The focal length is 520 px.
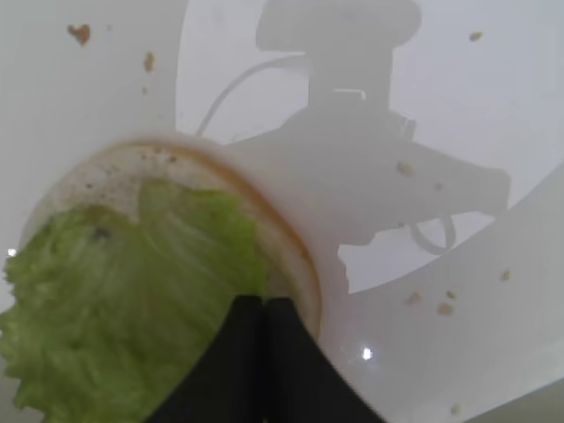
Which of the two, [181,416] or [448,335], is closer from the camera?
[181,416]

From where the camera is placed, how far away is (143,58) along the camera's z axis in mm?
140

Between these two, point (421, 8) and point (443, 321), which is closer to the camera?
point (421, 8)

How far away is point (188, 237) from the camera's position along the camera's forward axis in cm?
13.8

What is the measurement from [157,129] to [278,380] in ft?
0.28

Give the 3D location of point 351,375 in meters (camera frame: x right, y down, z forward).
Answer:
(0.021, 0.051, 0.166)

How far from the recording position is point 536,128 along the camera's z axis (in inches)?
5.35

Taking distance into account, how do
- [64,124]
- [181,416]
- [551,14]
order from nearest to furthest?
[181,416] < [551,14] < [64,124]

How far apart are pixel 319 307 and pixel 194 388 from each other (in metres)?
0.07

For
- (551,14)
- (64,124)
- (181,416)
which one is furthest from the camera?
(64,124)

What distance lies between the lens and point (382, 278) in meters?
0.15

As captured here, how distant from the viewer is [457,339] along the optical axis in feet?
0.52

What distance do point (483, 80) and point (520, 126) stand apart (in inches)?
0.61

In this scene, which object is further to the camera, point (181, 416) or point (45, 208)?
point (45, 208)

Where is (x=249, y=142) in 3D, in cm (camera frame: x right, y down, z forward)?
(-0.9, -1.9, 14.4)

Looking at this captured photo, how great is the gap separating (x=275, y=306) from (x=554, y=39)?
0.305 feet

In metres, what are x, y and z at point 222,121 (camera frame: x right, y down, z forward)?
(-0.016, -0.025, 0.143)

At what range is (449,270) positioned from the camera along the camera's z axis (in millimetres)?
151

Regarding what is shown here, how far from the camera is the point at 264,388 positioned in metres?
0.10

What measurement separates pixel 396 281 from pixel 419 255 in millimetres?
10

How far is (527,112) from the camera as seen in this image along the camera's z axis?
135mm

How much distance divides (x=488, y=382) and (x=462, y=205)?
57 mm

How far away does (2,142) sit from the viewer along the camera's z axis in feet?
0.50
